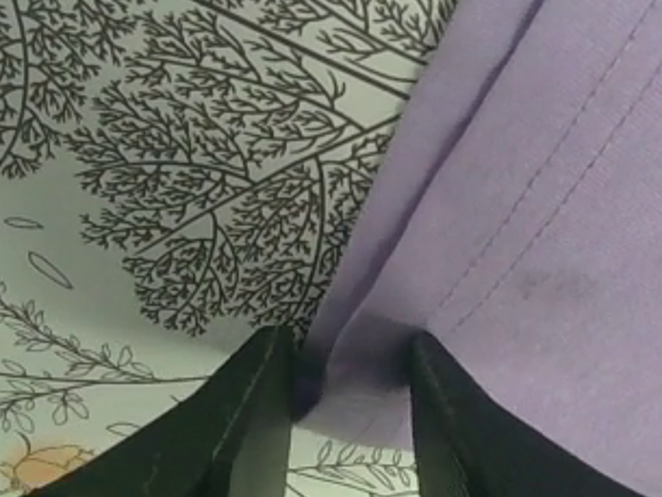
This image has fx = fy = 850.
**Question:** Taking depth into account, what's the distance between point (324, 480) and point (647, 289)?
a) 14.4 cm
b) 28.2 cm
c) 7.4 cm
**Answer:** c

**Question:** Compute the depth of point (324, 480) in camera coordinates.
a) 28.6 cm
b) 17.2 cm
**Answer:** b

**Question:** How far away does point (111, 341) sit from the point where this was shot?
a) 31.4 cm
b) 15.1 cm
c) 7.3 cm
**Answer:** b

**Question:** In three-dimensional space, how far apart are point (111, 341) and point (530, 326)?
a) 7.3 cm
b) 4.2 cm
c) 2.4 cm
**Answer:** a

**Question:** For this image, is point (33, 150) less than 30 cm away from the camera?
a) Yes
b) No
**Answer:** a

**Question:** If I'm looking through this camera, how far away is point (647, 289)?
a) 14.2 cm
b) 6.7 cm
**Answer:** a

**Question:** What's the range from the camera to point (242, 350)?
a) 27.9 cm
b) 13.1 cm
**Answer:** b

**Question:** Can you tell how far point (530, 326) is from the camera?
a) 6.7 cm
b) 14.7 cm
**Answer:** b

